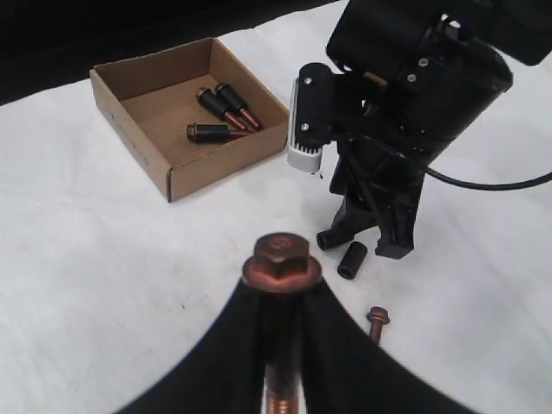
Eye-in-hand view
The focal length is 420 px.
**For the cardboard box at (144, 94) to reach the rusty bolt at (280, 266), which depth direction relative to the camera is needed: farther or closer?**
closer

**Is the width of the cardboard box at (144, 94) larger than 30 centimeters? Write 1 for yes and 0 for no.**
0

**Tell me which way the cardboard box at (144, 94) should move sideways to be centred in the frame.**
right

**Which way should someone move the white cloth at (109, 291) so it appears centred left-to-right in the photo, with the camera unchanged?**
right

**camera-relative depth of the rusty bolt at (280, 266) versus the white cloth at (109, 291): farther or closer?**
closer

